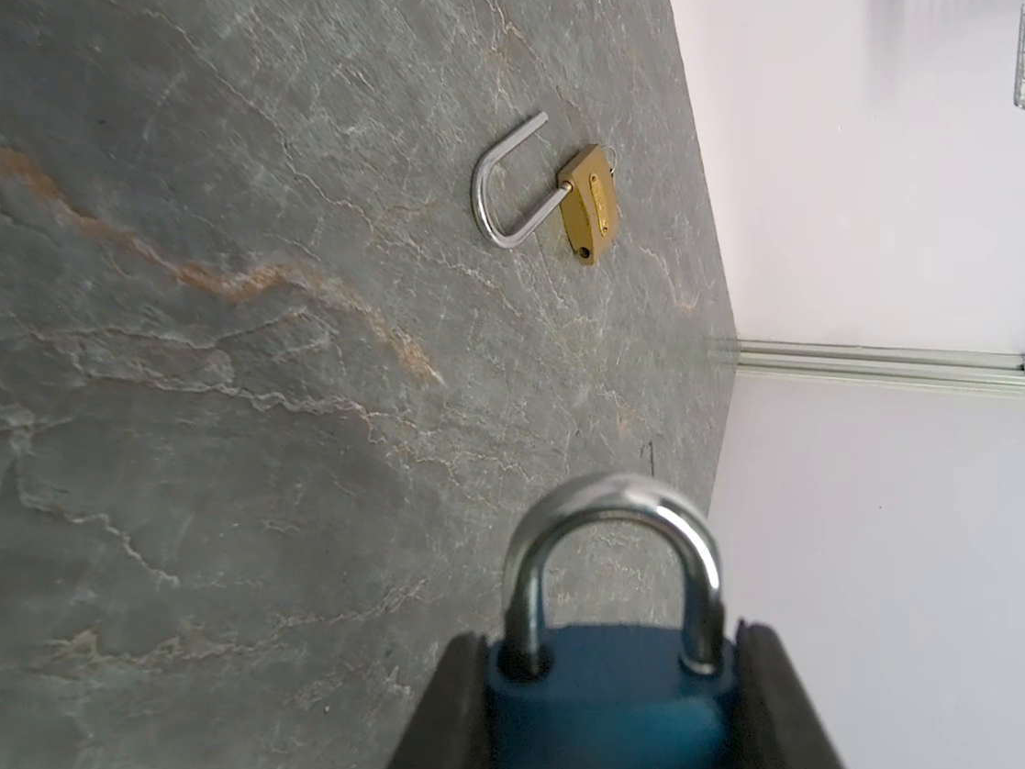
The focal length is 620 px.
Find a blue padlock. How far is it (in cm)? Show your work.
Pixel: (607, 707)
Opposite edges: (487, 676), (733, 676)
Span in pixels = 733 - 487 = 246 px
Real span ≈ 3.3 cm
Distance from the camera = focal length × real span / span in pixels = 620 × 3.3 / 246 = 8.3 cm
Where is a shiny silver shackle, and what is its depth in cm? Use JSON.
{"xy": [614, 497], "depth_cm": 8.9}
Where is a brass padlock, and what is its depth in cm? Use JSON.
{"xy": [589, 206], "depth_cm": 37.1}
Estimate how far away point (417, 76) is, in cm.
25.4
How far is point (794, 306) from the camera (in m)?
0.822
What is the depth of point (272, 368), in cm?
19.8
